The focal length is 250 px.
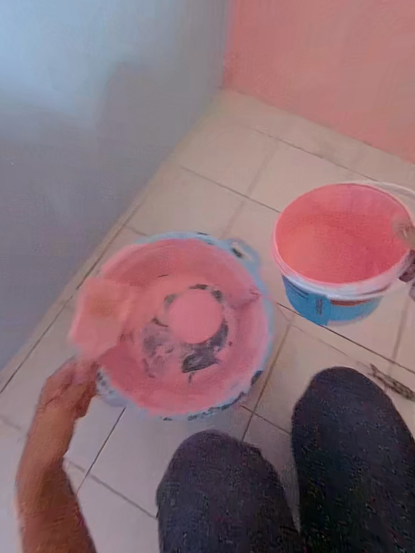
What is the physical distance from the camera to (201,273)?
2.442 ft

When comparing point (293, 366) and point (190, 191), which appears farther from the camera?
point (190, 191)

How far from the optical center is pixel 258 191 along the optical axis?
91.3 centimetres

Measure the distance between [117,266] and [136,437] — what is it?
418 millimetres

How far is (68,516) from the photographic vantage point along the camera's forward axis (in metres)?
0.308

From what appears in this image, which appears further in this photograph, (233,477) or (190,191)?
(190,191)

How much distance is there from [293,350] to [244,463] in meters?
0.377

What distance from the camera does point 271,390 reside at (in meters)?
0.682

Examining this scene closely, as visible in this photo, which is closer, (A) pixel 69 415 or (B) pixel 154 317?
(A) pixel 69 415

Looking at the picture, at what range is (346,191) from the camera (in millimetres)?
387

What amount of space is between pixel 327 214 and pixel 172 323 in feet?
1.666

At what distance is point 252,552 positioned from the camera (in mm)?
305

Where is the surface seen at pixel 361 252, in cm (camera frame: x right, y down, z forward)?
(24.3, -3.8, 39.8)

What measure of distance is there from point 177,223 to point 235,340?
0.469 meters

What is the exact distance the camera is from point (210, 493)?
12.95 inches

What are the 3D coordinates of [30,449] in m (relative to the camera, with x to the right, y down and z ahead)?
(-0.197, 0.193, 0.281)

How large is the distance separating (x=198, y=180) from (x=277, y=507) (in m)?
0.878

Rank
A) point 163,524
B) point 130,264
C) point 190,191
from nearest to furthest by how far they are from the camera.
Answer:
point 163,524, point 130,264, point 190,191

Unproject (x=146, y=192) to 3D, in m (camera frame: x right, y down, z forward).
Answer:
(-0.208, -0.289, 0.866)

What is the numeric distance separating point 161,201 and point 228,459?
0.772 metres

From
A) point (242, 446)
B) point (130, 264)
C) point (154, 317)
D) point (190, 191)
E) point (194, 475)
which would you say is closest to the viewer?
point (194, 475)

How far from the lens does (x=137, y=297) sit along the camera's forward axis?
27.11 inches

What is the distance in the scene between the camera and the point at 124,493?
55.1cm
